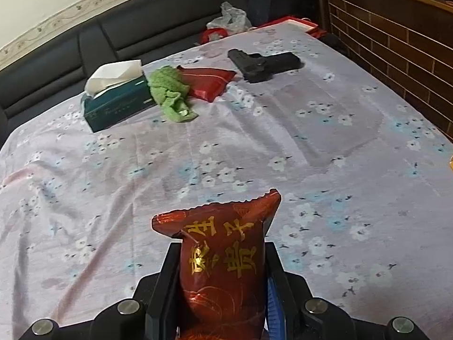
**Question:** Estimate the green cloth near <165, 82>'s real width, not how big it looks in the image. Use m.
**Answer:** ~0.06 meters

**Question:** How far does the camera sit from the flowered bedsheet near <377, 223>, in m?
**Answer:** ~0.26 meters

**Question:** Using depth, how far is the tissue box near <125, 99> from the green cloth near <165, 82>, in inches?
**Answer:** ~4 inches

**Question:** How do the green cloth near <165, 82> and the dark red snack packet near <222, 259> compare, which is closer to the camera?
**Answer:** The dark red snack packet

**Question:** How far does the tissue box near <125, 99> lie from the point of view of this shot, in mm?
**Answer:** ~515 millimeters

